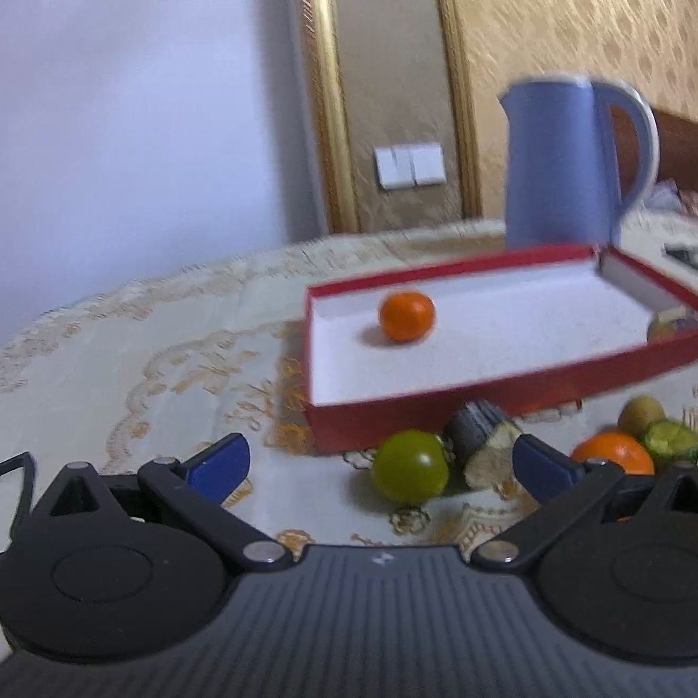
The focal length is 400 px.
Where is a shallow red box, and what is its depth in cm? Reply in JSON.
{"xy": [538, 328], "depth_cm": 31.4}
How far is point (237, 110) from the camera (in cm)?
77.6
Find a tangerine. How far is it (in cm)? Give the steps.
Location: (407, 313)
Endpoints: (379, 316), (434, 316)
Span in pixels = 434 − 379 = 55 px
True span ≈ 4.3 cm
Depth = focal length × true span / span in pixels = 400 × 4.3 / 55 = 31.3 cm
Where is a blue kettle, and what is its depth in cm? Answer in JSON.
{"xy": [561, 163], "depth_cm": 38.5}
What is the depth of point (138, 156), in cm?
72.3
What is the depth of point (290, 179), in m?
0.891
